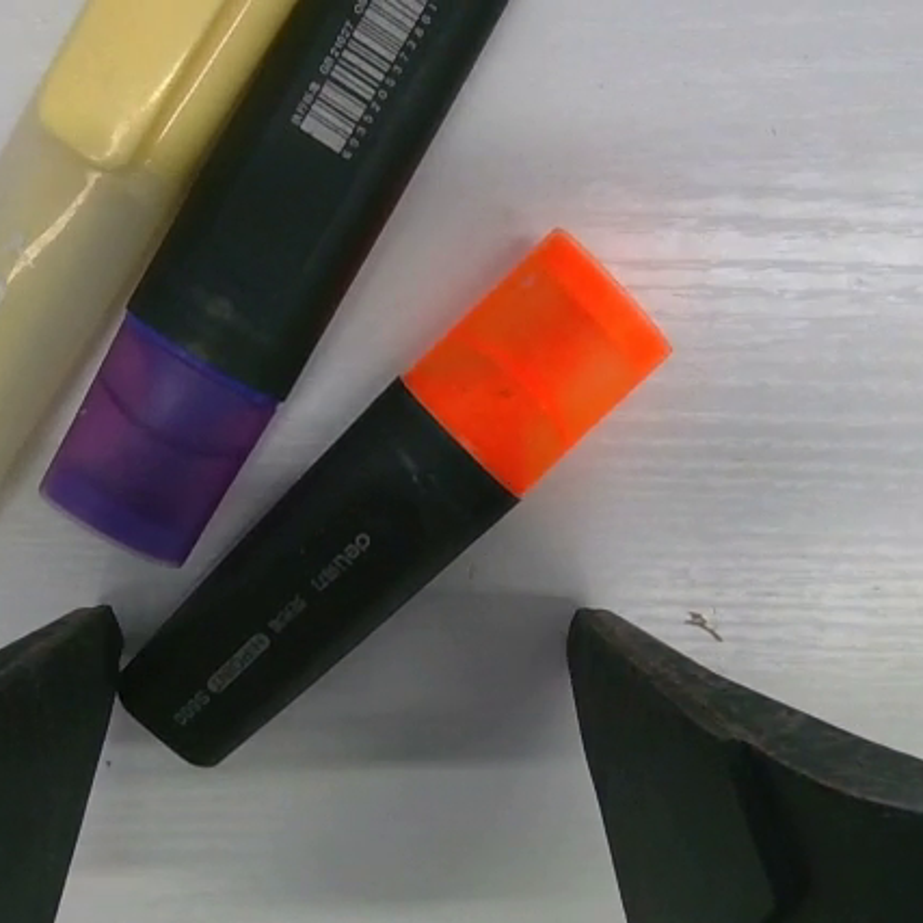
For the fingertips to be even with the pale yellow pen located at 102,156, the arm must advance 0.03m.
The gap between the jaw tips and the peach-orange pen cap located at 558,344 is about 0.06m.
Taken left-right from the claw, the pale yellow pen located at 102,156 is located 0.03m left.
